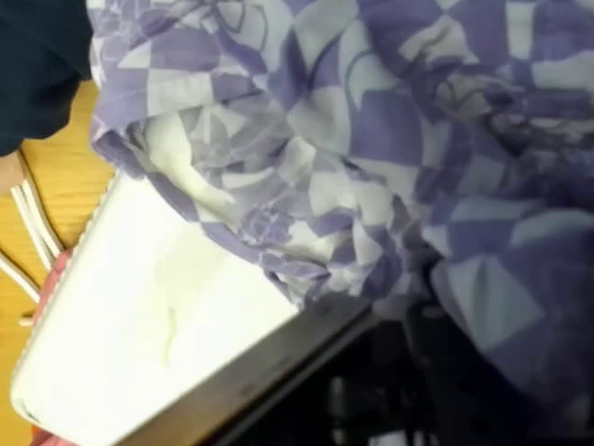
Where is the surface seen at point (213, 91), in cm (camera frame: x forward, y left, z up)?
(14.8, 1.8, 2.9)

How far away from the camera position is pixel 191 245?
8.64 inches

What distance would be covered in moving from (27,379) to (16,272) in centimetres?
19.4

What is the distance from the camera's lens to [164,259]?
0.224 metres

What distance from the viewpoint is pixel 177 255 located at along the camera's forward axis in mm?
222

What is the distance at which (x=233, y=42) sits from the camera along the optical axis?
0.482ft

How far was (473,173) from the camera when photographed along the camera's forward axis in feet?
0.424

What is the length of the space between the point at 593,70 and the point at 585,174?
0.021 meters

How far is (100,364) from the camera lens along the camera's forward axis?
248 millimetres

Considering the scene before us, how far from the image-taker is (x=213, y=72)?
14.7cm

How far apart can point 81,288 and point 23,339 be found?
26.2cm

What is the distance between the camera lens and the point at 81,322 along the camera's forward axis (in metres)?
0.241

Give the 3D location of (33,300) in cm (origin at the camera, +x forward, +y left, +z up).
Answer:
(44.8, 16.8, -5.0)

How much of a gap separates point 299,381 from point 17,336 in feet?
1.338

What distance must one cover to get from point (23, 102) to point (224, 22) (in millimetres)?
175

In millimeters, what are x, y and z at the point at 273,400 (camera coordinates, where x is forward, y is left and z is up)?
(102, 3, -27)

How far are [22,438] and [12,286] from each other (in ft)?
0.467

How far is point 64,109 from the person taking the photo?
0.311 meters
